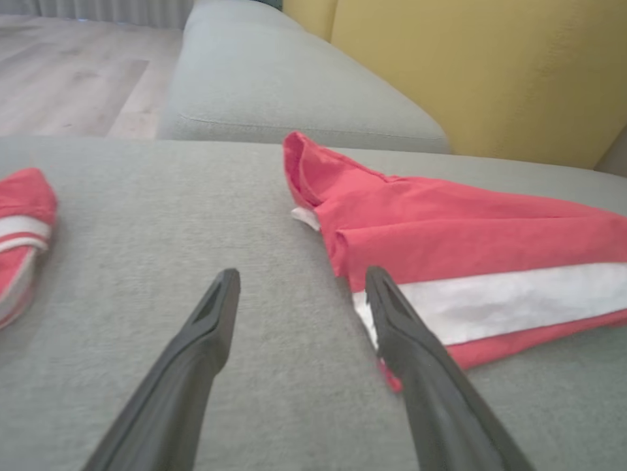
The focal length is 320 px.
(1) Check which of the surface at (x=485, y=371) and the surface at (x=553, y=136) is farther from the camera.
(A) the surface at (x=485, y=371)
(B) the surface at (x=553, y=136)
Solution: B
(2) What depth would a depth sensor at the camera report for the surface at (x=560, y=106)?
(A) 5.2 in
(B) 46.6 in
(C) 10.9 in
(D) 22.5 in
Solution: D
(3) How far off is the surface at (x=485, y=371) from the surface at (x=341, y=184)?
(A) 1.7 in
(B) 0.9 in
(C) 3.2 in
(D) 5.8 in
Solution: D
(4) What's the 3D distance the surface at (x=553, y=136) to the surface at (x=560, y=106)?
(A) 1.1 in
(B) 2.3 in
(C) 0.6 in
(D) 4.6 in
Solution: B
